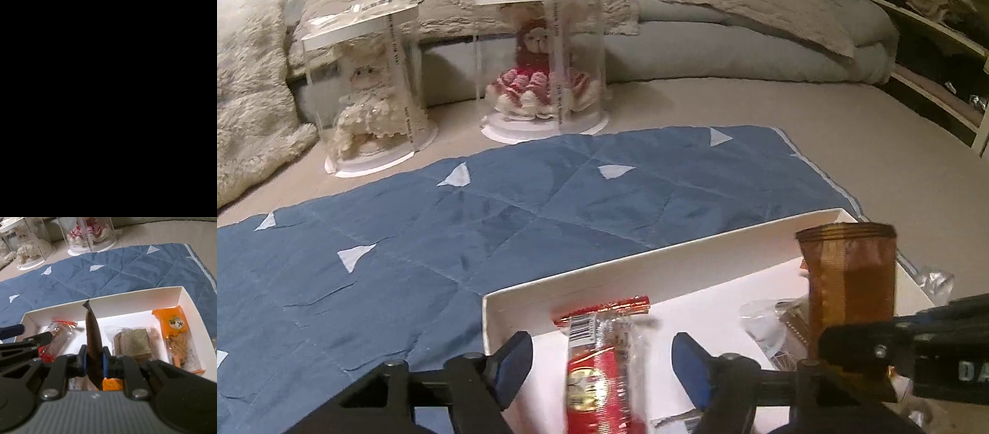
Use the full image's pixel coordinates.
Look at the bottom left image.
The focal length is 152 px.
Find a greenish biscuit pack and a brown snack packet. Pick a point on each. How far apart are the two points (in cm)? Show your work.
Greenish biscuit pack: pixel (133, 342), depth ≈ 21.0 cm
Brown snack packet: pixel (93, 331), depth ≈ 11.1 cm
Difference across the image ≈ 6.3 cm
Depth difference = 21.0 − 11.1 = 9.9 cm
Total distance = √(difference across the image² + depth difference²) = √(6.3² + 9.9²) = 11.7 cm
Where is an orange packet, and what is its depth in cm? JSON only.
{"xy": [175, 327], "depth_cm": 21.3}
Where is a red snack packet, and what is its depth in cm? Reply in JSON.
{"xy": [59, 335], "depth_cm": 27.6}
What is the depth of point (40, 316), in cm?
30.2
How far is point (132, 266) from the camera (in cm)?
36.7
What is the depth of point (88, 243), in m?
0.482
